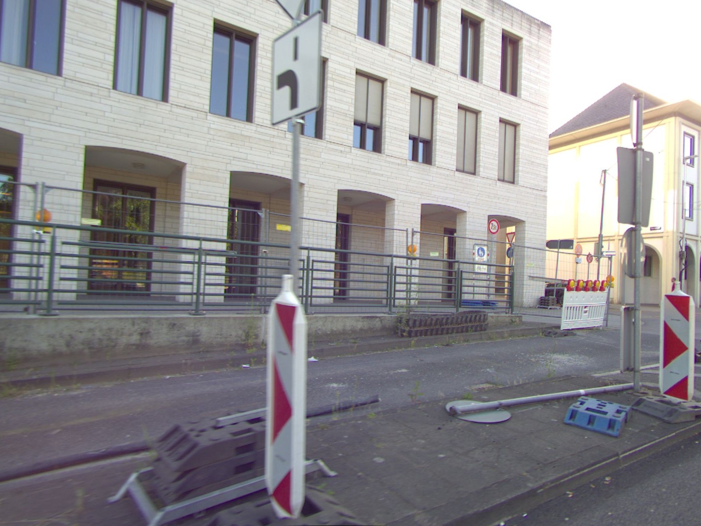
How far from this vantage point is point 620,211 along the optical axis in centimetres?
525

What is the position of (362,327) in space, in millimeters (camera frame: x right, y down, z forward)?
(222, 1236, 8553)

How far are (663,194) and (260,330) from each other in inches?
1119

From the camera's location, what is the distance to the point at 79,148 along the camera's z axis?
10.3m

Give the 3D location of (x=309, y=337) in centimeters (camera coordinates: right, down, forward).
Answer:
(-74, 130, 780)

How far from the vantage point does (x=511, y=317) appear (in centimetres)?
1105

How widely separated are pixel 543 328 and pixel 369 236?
9.10 metres

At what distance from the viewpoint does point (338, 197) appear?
666 inches

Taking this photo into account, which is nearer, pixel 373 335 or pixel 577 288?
pixel 373 335

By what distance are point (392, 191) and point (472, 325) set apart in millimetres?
7068

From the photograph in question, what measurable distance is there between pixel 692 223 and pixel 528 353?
2737 cm

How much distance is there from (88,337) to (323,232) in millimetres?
8703

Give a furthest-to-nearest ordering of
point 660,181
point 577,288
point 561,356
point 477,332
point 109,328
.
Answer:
point 660,181 → point 577,288 → point 477,332 → point 561,356 → point 109,328

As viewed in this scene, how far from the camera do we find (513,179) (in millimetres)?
19191

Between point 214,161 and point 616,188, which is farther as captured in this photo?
point 214,161

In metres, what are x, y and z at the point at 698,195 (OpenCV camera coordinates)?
(22.21, -4.16, 28.23)

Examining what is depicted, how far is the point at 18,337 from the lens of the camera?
547cm

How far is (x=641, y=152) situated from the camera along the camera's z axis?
5.30m

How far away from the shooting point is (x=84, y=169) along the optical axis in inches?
503

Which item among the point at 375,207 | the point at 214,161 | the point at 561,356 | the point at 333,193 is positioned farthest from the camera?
the point at 375,207

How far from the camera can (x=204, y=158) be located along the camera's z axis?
1195cm

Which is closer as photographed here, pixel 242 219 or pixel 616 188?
pixel 616 188

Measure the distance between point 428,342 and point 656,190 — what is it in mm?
25831
